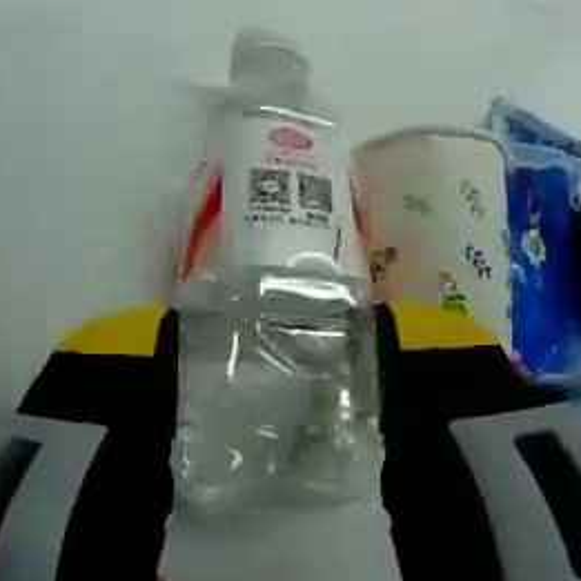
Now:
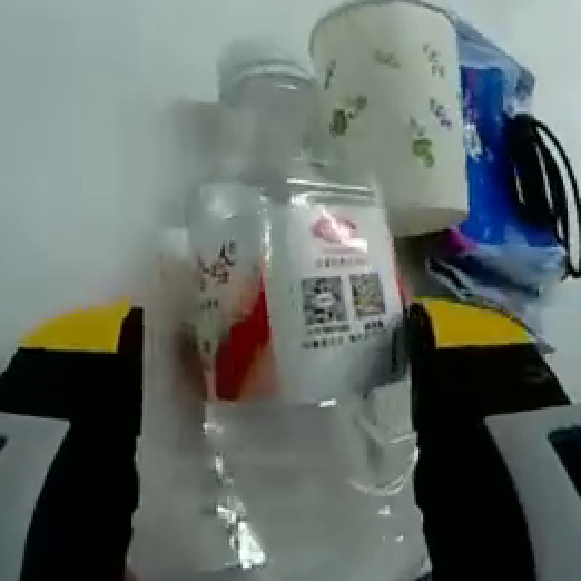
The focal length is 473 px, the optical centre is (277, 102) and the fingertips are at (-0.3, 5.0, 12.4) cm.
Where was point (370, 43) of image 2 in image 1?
[402, 187]
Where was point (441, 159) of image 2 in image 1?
[476, 309]
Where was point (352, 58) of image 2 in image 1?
[385, 202]
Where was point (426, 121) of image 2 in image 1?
[460, 273]
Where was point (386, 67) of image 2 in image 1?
[418, 215]
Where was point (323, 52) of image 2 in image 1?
[360, 185]
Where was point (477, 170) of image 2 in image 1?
[541, 278]
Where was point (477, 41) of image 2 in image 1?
[535, 133]
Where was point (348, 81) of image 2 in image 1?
[381, 226]
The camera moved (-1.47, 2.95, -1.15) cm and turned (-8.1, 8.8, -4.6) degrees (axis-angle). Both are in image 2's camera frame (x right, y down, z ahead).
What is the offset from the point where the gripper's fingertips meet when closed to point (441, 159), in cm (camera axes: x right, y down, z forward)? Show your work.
Same point in image 1: (476, 309)
Lens distortion: too large to triangulate
Depth ≈ 15.5 cm
Right of the camera ≈ 5.7 cm
Down from the camera ≈ 2.0 cm
Offset = (right, down, depth) − fingertips = (5.7, 2.0, 15.5) − (-0.3, 5.0, 12.4) = (6.0, -3.0, 3.1) cm
Between the fingers? no
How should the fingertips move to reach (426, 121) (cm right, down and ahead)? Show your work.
Same point in image 1: (460, 273)
Lens distortion: too large to triangulate
Depth ≈ 15.7 cm
Right of the camera ≈ 5.1 cm
Down from the camera ≈ 0.7 cm
Offset = (right, down, depth) − fingertips = (5.1, 0.7, 15.7) − (-0.3, 5.0, 12.4) = (5.4, -4.3, 3.3) cm
Between the fingers? no
